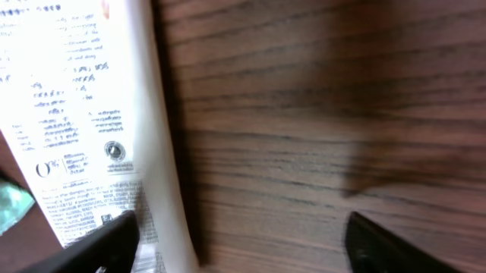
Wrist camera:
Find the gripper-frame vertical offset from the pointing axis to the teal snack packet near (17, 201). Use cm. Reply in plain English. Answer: It's 5.4 cm down.
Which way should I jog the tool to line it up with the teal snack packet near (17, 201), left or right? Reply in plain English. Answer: Easy: left.
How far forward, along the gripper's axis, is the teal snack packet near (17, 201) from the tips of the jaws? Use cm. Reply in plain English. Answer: About 7.7 cm.
